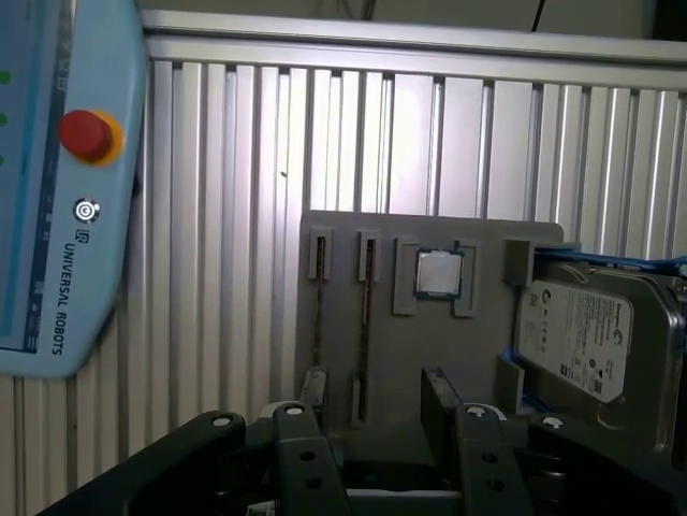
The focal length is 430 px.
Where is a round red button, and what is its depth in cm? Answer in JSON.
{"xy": [84, 131], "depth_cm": 26.6}
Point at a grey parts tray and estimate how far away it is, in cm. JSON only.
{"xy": [458, 332], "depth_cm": 33.4}
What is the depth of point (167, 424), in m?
0.34
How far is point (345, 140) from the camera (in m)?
0.33
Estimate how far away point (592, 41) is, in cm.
32.6
